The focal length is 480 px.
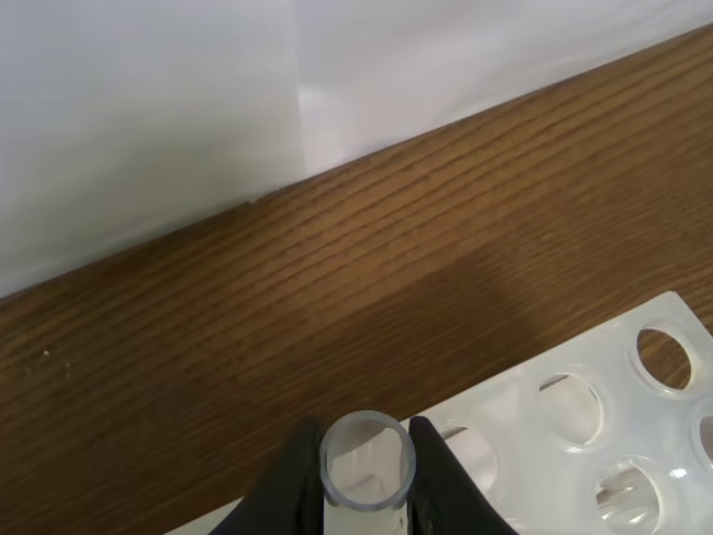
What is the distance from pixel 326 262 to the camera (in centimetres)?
23.7

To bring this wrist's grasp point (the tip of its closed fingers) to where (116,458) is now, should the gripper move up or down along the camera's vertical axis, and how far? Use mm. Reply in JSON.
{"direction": "down", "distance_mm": 43}

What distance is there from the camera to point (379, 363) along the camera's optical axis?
214 mm

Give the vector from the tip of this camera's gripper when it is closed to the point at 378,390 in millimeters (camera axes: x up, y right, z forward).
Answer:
(-17, 8, 113)

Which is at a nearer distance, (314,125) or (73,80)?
(73,80)

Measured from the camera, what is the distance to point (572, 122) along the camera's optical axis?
11.04 inches

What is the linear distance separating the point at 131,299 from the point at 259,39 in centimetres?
13.2

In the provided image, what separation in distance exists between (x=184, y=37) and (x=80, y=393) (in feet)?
0.503

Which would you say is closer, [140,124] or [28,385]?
[140,124]

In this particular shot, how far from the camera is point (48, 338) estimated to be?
221 millimetres

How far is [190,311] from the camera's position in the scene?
22.6cm

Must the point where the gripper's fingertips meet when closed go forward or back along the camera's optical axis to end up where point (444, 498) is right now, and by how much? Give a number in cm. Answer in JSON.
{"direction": "back", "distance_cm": 2.9}

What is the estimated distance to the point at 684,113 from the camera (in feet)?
0.930

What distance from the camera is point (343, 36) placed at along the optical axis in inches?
7.84

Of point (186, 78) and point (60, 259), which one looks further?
point (60, 259)

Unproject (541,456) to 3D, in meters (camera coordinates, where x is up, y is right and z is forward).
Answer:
(-0.046, 0.045, 0.116)

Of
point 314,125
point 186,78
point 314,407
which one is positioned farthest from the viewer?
point 314,125

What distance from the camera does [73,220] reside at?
0.704 feet

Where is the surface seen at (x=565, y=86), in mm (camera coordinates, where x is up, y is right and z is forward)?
(111, 128, 292)

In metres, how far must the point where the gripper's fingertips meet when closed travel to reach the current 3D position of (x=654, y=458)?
0.075

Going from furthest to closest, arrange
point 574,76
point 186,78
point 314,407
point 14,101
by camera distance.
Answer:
point 574,76 > point 314,407 > point 186,78 > point 14,101

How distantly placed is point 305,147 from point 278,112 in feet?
0.092

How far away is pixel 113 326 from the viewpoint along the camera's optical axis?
0.223m

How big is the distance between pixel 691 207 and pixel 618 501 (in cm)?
20.2

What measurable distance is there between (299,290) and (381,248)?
46mm

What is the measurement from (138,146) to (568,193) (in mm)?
212

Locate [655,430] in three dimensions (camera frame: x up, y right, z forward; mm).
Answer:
(-41, 75, 118)
